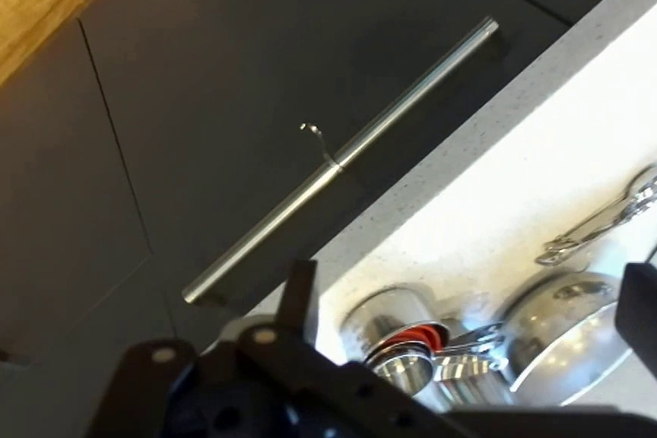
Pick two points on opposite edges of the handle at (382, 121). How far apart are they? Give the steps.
Actual size ≈ 36.4 cm
Edges: (185, 298), (494, 21)
Size in the image = sqrt((494 - 185)^2 + (298 - 21)^2) = 415 px
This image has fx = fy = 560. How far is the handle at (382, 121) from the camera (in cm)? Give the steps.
Distance from the camera = focal length * actual size / size in the image = 560 * 36.4 / 415 = 49.1 cm
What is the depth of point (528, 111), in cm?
40.1
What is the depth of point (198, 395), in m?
0.107
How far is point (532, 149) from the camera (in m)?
0.424
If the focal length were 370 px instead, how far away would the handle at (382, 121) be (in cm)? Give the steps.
Distance from the camera = focal length * actual size / size in the image = 370 * 36.4 / 415 = 32.5 cm
